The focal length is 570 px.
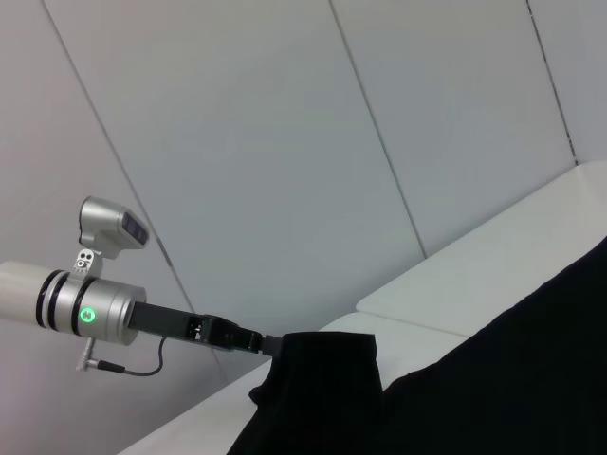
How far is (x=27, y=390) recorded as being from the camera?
79.5cm

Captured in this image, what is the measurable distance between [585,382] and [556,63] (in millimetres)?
743

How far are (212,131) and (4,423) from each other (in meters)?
0.496

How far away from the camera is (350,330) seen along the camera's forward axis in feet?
2.723

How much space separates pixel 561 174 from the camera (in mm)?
1115

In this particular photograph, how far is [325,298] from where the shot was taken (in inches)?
37.23

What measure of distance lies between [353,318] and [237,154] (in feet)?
1.000

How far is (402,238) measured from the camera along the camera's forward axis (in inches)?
39.04

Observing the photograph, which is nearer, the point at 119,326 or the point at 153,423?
the point at 119,326

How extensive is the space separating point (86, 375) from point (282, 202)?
38.0cm

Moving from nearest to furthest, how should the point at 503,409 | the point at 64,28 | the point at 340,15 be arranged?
1. the point at 503,409
2. the point at 64,28
3. the point at 340,15

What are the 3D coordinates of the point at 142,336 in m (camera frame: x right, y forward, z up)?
(-0.248, 0.859, -0.161)

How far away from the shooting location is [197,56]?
84.2 cm

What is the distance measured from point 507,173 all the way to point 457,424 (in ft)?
2.160

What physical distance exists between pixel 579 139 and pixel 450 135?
0.279m

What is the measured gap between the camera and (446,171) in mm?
1015

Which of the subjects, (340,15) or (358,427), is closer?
(358,427)

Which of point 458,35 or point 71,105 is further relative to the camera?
point 458,35

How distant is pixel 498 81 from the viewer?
1043 millimetres

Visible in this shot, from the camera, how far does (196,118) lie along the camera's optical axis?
2.791 feet

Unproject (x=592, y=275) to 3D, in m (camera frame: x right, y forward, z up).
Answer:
(0.332, 0.681, -0.055)

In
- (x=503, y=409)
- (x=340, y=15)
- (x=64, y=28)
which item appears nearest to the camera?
(x=503, y=409)

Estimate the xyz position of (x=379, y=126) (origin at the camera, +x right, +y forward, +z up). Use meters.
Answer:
(0.117, 0.959, 0.171)
